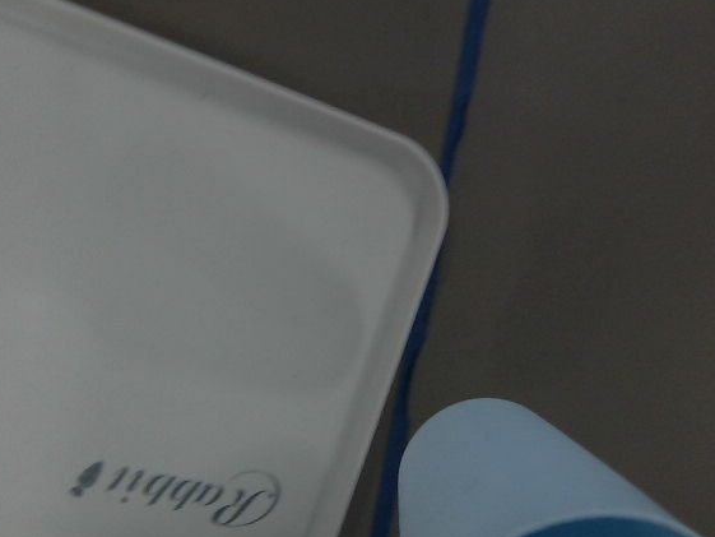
Prompt: Is the surface at [93, 162] at less than 40cm from the camera?
1. Yes
2. No
Response: 1.

Prompt: Is the surface at [100, 334] at less than 55cm from the camera?
1. No
2. Yes
Response: 2.

Prompt: Is the surface at [230, 15] at less than 40cm from the camera?
1. Yes
2. No
Response: 1.

Prompt: Is the surface at [529, 315] at less than 50cm from the camera?
1. No
2. Yes
Response: 2.

Prompt: Is the surface at [357, 351] at less than 10cm from the camera?
1. Yes
2. No
Response: 2.

